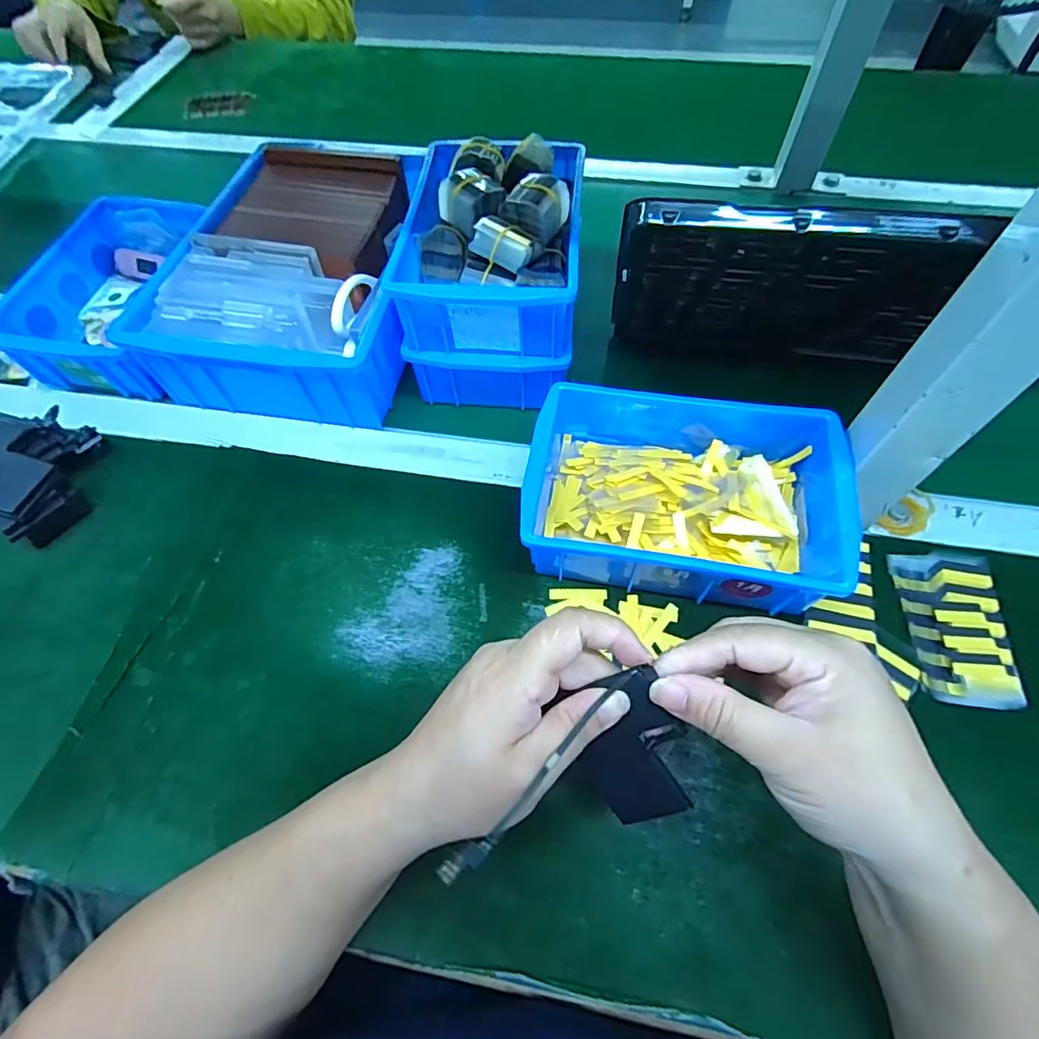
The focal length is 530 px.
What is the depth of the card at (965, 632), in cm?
34.1
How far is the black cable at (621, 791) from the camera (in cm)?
20.7
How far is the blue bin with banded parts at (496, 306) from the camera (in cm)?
42.2
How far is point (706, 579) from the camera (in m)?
0.340
